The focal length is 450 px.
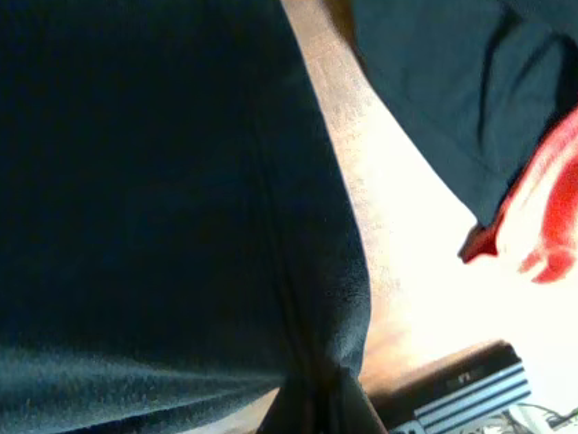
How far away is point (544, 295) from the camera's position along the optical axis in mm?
339

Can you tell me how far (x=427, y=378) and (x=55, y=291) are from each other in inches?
11.69

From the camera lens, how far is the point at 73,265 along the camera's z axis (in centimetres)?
21.6

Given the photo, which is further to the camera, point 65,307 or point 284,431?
point 65,307

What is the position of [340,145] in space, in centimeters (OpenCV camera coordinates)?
(3.0, -4.1, 25.4)

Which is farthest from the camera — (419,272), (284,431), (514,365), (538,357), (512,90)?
(538,357)

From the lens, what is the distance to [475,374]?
0.364 metres

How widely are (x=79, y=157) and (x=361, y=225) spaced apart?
163mm

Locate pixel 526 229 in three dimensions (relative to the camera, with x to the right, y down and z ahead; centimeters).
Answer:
(16.1, 0.8, 29.1)

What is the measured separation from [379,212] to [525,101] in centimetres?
10.6

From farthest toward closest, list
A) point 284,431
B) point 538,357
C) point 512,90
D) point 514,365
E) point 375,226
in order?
1. point 538,357
2. point 514,365
3. point 375,226
4. point 512,90
5. point 284,431

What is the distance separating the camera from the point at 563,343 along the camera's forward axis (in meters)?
0.375

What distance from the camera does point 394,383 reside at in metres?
0.372

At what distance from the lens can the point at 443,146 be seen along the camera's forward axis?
259 mm

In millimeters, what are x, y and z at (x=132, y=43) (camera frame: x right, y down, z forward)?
(-70, -78, 208)

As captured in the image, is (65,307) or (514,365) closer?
(65,307)

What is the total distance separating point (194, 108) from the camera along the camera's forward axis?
217 mm

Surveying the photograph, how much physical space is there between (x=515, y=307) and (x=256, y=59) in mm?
278

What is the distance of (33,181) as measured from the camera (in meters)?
0.215

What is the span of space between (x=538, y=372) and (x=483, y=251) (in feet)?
0.588

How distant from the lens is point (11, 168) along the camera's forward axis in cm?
21.4

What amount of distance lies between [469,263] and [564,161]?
9.0 cm

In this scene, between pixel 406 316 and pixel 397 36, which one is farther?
pixel 406 316
